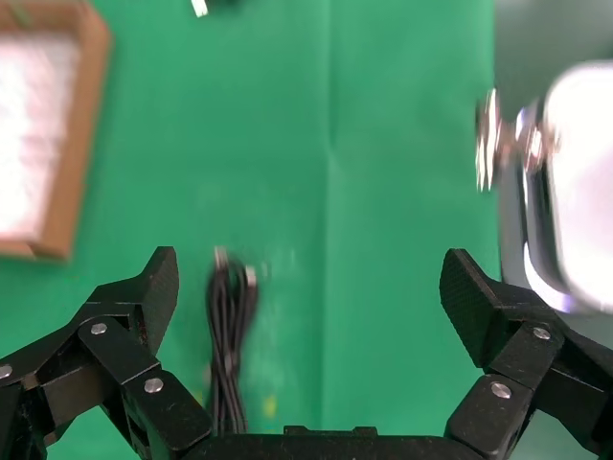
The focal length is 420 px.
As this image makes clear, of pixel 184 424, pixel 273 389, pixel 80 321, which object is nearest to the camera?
pixel 184 424

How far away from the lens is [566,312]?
1.155 feet

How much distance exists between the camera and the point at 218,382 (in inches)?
13.48

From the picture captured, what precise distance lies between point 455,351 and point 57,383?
12.51 inches

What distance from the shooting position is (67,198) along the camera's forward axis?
0.377m

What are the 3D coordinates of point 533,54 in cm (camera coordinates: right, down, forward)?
(21.3, -16.5, 40.0)

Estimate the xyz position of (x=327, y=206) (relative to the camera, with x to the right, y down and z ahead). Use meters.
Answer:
(0.018, -0.021, 0.374)

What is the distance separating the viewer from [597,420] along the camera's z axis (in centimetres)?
9.9

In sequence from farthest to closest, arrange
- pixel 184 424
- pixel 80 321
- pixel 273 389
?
1. pixel 273 389
2. pixel 80 321
3. pixel 184 424

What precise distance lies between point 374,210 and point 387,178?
31mm

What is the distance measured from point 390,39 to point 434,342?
0.283m

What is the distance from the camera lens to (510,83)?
0.395 m

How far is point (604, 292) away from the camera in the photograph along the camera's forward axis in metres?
0.351

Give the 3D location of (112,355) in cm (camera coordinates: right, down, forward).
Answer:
(-4.4, 2.8, 9.2)

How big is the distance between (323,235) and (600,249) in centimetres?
23.1

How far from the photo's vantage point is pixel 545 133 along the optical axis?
0.380 metres

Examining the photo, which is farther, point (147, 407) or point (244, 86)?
point (244, 86)

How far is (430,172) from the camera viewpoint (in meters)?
0.377

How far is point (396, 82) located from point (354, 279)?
7.42 inches

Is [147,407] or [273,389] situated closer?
[147,407]

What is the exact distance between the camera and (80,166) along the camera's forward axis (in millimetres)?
389

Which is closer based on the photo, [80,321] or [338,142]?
[80,321]

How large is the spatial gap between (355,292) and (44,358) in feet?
0.937
